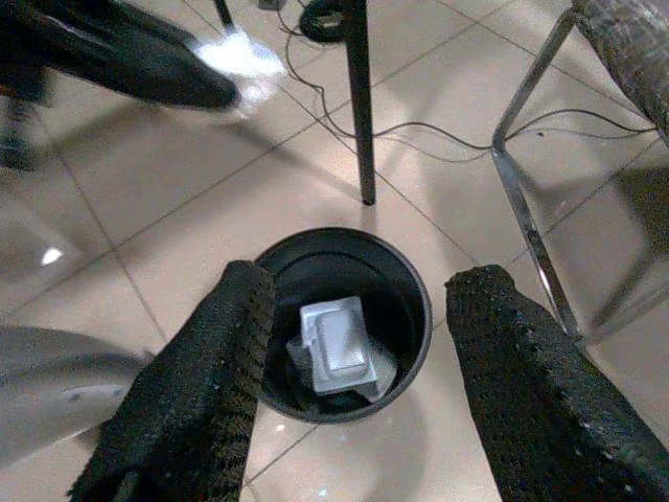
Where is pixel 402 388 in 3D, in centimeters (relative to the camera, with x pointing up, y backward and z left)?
(-15.7, -46.7, -7.4)

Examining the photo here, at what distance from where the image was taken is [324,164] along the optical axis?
910mm

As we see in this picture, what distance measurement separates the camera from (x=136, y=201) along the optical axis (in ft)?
3.026

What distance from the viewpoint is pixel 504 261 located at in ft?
2.522

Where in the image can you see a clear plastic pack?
(335, 349)

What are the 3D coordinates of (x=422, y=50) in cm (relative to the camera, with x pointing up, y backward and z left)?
(47.7, -103.5, -21.3)

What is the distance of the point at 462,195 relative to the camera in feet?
2.787

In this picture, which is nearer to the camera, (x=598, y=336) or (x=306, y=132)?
(x=598, y=336)

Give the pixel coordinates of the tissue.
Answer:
(243,55)

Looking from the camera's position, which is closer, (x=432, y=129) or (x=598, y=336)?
(x=598, y=336)

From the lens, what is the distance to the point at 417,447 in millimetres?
638

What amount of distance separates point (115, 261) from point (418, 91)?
29.77 inches

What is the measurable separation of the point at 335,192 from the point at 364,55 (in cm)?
33.4

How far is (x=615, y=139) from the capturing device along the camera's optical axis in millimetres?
871

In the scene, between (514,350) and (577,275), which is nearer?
(514,350)

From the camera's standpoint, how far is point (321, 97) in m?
1.002

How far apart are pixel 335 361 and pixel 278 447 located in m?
0.160

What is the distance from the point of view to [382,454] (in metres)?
0.639

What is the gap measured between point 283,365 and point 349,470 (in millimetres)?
187
